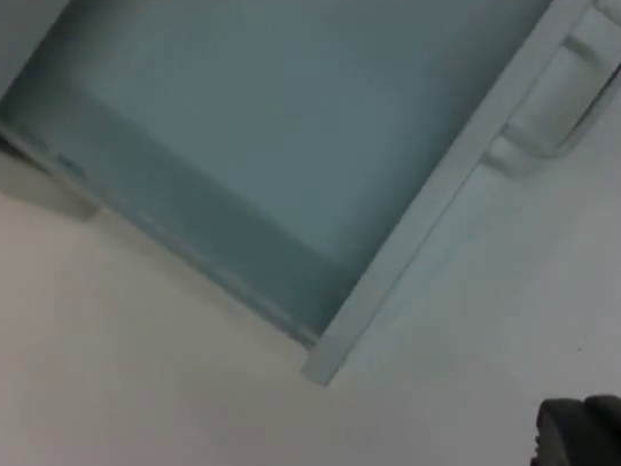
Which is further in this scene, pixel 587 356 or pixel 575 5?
pixel 587 356

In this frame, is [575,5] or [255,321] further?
[255,321]

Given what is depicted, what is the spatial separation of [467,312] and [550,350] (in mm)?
38

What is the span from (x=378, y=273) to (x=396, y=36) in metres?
0.148

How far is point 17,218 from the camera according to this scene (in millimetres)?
386

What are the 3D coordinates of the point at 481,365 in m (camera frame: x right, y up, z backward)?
(0.076, -0.059, -0.315)

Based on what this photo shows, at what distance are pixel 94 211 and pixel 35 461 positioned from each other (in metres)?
0.131

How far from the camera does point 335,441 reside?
322 millimetres

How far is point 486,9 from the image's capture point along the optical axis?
35.1 centimetres

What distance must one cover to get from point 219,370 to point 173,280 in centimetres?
5.2

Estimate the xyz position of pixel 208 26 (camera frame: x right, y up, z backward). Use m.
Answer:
(-0.052, 0.104, -0.362)

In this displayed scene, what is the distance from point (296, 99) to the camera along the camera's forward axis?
36.3 cm

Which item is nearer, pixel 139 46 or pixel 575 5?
pixel 575 5

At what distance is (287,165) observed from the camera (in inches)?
13.97

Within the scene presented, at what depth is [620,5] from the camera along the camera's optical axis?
0.337 meters

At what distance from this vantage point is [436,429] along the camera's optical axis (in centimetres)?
31.3

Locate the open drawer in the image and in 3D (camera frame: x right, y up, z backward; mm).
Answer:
(394,265), at (32, -12, -265)

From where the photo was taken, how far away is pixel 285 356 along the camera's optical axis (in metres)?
0.336
